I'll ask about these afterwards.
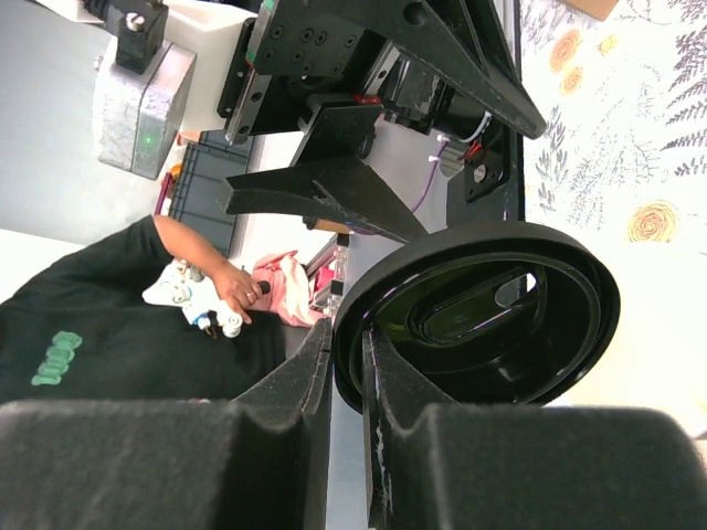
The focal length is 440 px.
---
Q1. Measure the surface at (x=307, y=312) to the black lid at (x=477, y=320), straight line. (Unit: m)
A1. Around 0.932 m, point to point.

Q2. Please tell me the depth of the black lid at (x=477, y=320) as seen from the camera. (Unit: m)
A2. 0.156 m, roughly.

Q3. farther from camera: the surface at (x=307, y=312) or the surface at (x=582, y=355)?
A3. That's the surface at (x=307, y=312).

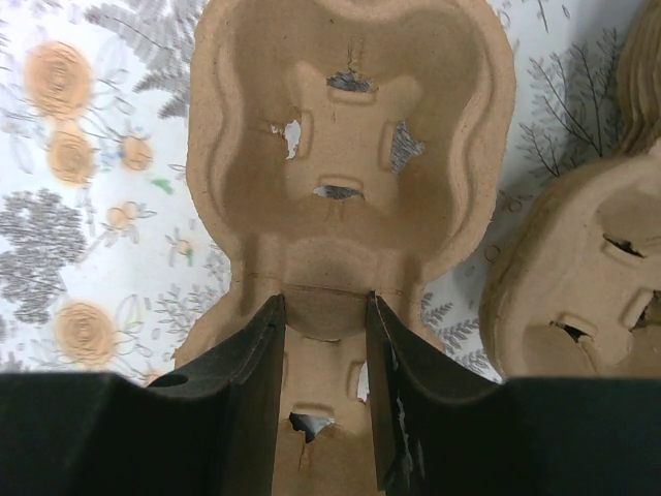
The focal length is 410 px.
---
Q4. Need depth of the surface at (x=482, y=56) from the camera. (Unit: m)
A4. The depth is 0.126 m.

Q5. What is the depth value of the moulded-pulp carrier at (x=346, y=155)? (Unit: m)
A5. 0.176 m or so.

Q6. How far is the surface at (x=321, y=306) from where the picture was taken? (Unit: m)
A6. It's about 0.148 m away.

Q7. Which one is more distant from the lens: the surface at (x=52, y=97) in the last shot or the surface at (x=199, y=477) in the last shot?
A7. The surface at (x=52, y=97) in the last shot, it's more distant.

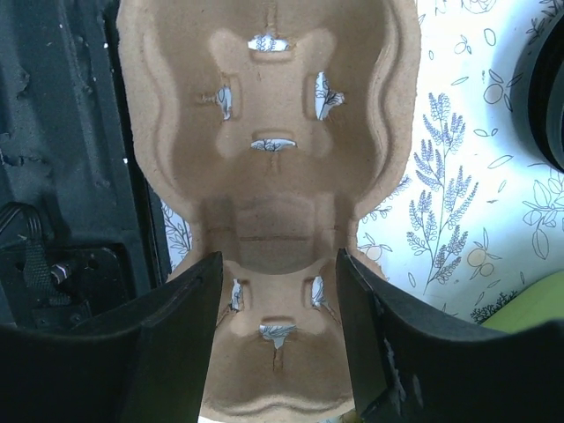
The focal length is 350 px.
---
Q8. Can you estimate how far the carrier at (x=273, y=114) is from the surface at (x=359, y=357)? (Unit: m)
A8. Best guess: 0.115 m.

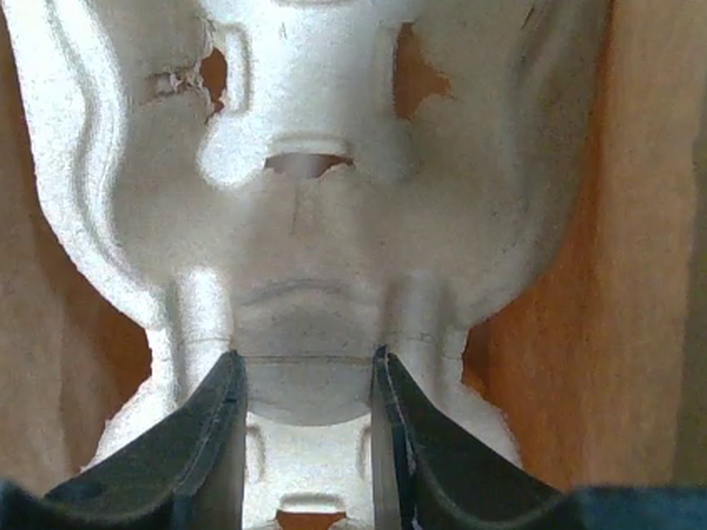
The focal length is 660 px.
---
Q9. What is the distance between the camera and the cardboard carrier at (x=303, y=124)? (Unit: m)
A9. Around 0.148 m.

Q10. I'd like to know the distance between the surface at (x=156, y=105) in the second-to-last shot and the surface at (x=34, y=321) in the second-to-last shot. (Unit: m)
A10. They're about 0.165 m apart.

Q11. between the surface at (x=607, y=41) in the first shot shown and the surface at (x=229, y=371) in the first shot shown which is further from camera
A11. The farther one is the surface at (x=229, y=371) in the first shot shown.

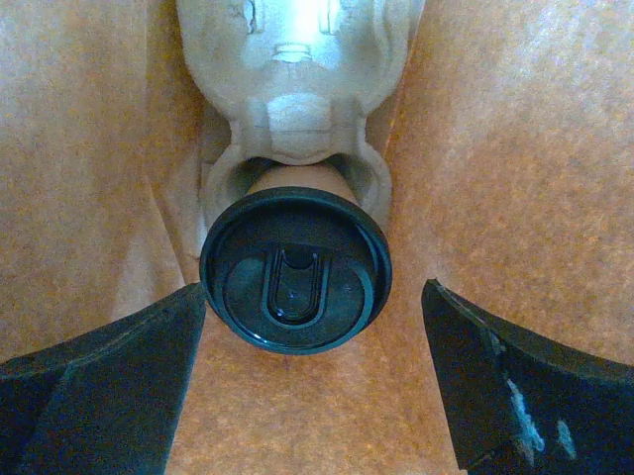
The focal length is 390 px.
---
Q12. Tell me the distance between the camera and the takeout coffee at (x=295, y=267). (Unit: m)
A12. Maybe 0.159 m.

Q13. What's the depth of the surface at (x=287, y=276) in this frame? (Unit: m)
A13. I'd estimate 0.160 m.

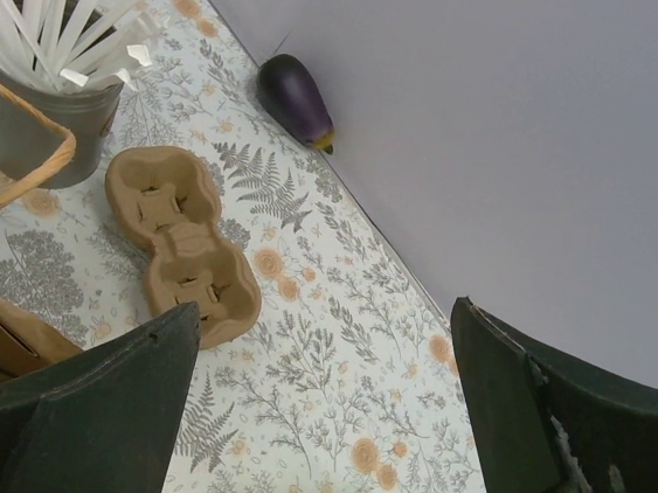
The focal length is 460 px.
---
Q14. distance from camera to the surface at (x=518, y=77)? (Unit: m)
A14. Somewhere near 0.495 m.

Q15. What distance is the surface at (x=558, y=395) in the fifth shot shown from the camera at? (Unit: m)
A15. It's about 0.066 m away.

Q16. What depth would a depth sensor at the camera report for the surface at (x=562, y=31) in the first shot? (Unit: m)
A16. The surface at (x=562, y=31) in the first shot sits about 0.416 m away.

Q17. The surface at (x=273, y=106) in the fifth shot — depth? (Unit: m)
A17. That's 0.189 m.

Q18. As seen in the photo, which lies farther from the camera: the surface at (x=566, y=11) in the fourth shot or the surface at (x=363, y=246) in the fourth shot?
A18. The surface at (x=363, y=246) in the fourth shot is the more distant one.

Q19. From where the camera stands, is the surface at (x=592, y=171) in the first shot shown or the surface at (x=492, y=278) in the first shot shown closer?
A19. The surface at (x=492, y=278) in the first shot shown is closer.

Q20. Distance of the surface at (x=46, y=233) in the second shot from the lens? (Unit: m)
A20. Close to 0.239 m.

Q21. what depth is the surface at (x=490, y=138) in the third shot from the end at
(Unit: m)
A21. Its depth is about 0.135 m.

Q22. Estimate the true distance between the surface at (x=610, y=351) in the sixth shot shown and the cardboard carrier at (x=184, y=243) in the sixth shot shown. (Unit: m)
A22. Approximately 0.535 m.

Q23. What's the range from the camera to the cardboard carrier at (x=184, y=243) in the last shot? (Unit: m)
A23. I'd estimate 0.453 m.

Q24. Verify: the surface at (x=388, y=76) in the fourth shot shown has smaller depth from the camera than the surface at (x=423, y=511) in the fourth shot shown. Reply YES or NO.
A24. NO

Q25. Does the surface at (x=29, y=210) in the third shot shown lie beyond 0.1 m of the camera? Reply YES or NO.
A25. YES

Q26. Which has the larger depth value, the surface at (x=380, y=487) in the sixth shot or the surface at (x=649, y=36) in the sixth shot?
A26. The surface at (x=380, y=487) in the sixth shot is the more distant one.

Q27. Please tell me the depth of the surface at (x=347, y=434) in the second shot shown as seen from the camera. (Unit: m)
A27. About 0.200 m from the camera.

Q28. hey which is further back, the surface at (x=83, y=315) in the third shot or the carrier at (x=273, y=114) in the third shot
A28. The surface at (x=83, y=315) in the third shot, by depth.

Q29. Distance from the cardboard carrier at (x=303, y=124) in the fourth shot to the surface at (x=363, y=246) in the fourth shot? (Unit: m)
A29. Approximately 0.031 m.

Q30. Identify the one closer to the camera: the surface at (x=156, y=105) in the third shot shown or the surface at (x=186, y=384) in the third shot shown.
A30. The surface at (x=186, y=384) in the third shot shown, by the look of it.

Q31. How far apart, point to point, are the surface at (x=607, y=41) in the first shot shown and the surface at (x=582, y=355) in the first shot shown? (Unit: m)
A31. It's about 0.336 m.

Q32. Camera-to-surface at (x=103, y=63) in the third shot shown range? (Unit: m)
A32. Depth: 0.162 m.

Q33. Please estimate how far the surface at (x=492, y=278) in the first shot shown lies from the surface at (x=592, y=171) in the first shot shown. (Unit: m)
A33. Approximately 0.263 m.

